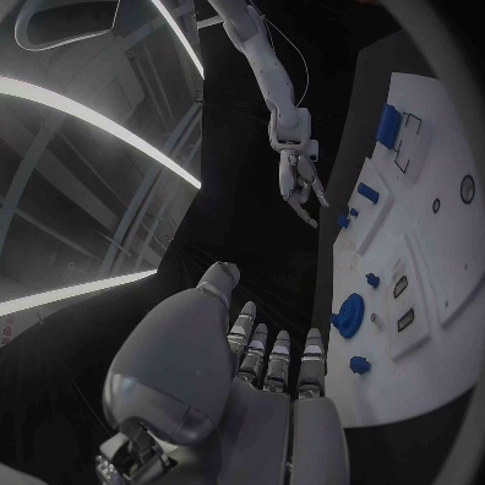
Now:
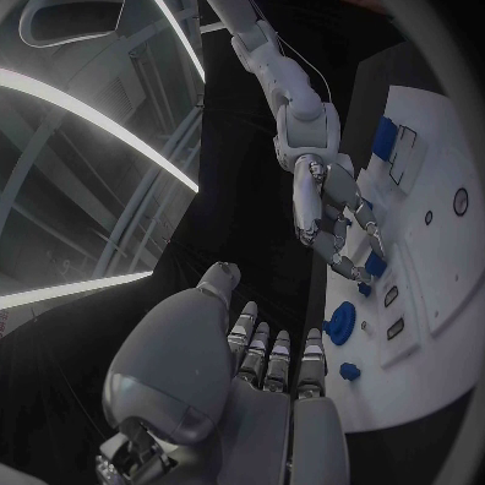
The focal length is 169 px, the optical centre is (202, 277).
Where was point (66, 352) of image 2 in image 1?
[73, 353]
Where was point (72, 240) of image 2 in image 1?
[76, 242]
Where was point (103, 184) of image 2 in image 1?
[105, 185]
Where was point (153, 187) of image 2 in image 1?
[155, 186]
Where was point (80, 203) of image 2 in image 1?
[82, 205]
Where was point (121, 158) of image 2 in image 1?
[122, 158]
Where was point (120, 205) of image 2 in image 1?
[123, 205]
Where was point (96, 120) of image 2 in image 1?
[95, 121]
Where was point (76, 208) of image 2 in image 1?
[79, 210]
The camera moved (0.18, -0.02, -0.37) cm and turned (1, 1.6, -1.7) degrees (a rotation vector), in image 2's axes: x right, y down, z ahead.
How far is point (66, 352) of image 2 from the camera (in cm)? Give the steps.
Same point in image 1: (73, 353)
Lens distortion: too large to triangulate
Estimated depth ≈ 56.7 cm
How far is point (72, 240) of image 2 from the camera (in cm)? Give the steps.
Same point in image 1: (76, 242)
Lens distortion: too large to triangulate
Estimated depth ≈ 180.9 cm
